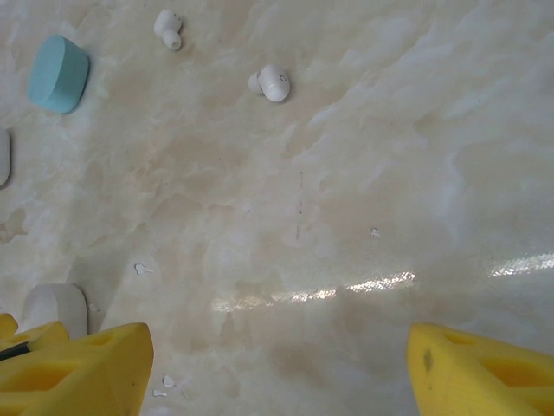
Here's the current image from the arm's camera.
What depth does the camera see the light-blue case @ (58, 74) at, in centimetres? 25.9 centimeters
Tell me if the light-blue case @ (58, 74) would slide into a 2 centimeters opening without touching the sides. no
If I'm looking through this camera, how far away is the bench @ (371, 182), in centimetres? 17.0 centimeters
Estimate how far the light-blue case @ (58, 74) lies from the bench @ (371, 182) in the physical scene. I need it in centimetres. 25.0 centimeters
